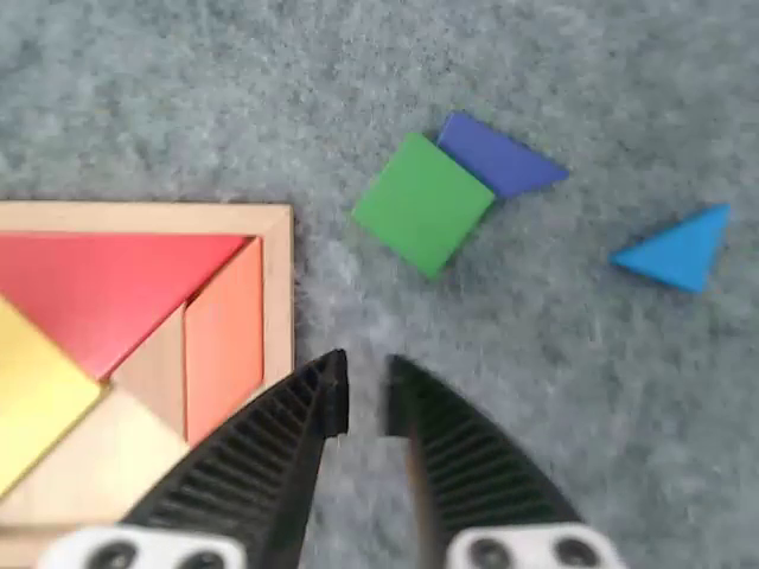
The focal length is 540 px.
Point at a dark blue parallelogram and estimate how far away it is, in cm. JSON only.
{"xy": [498, 155], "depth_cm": 18.9}
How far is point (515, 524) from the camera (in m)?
0.08
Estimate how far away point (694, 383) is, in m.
0.21
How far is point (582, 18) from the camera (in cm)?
19.8
